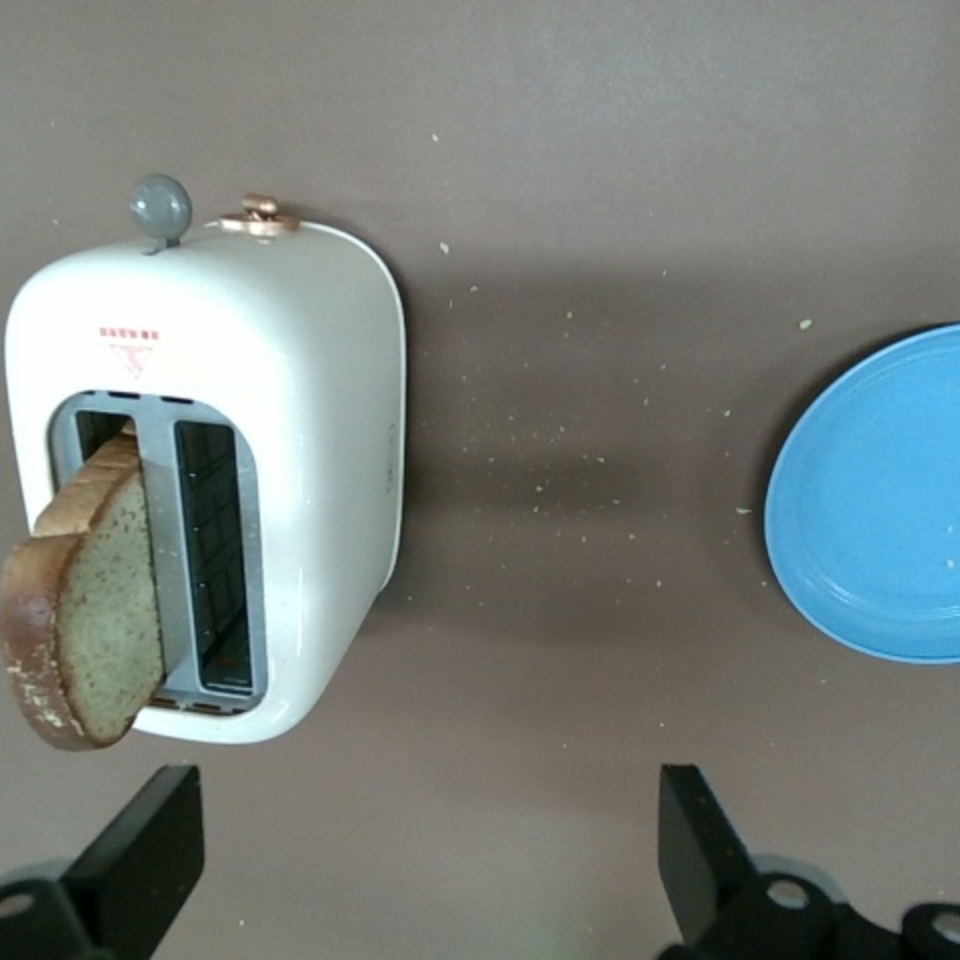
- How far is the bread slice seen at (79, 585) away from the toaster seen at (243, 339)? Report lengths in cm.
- About 10.5 centimetres
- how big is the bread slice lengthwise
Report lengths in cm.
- About 9.8 centimetres
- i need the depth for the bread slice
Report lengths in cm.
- About 27.1 centimetres
